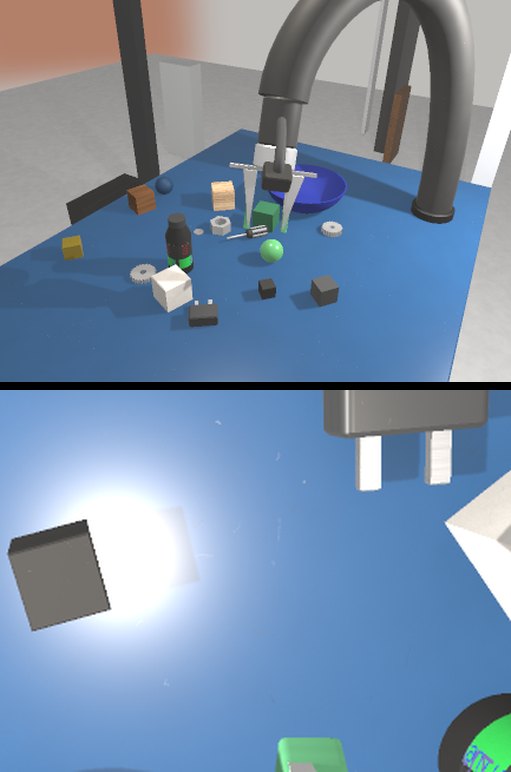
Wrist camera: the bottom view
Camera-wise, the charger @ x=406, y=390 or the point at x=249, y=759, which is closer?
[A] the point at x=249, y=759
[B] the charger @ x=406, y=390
[B]
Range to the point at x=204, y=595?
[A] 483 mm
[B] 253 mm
[B]
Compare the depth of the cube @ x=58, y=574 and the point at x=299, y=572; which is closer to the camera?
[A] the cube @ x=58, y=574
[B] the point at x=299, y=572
[A]
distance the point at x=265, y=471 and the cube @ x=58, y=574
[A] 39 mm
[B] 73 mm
[B]
